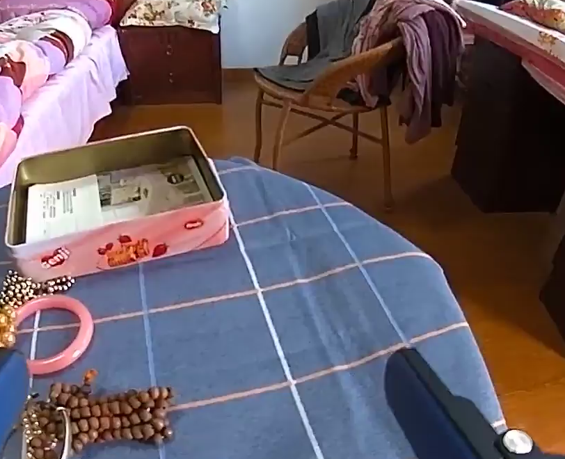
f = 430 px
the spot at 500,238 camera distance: 147.2 cm
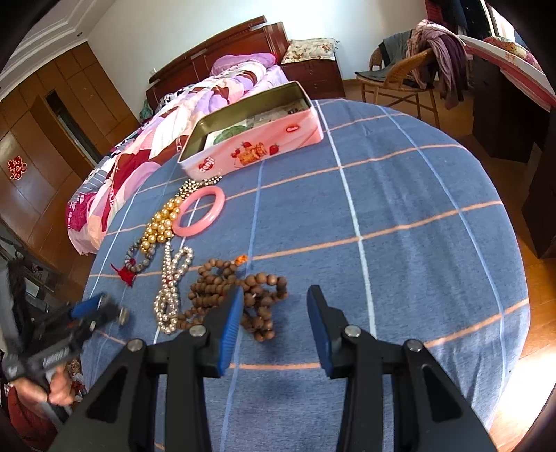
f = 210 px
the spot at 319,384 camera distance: 10.2 cm
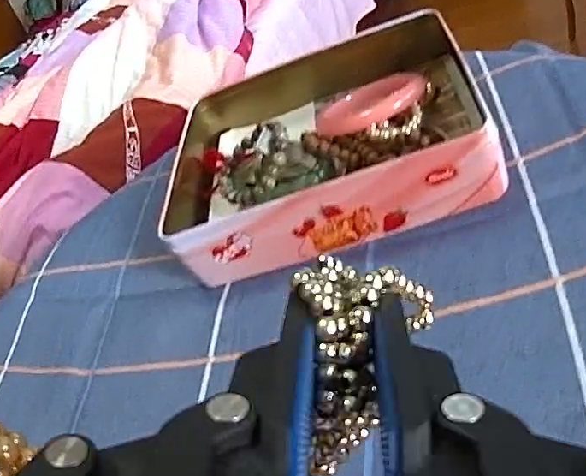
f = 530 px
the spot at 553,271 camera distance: 22.1 cm
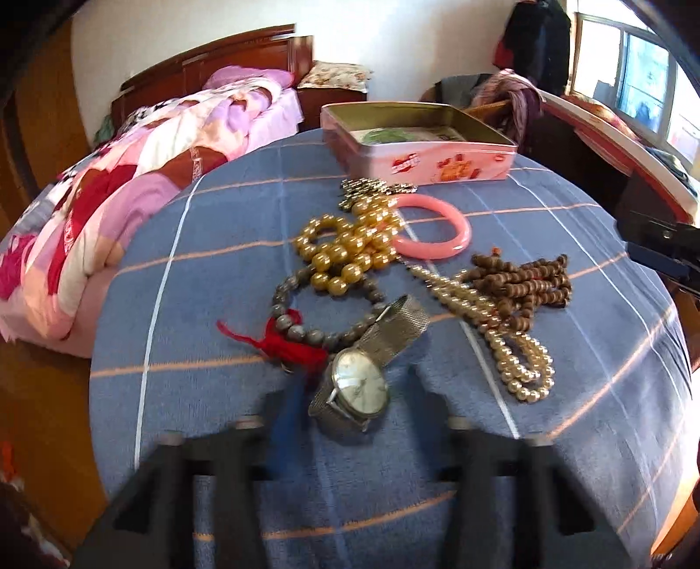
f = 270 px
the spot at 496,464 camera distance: 5.5 cm
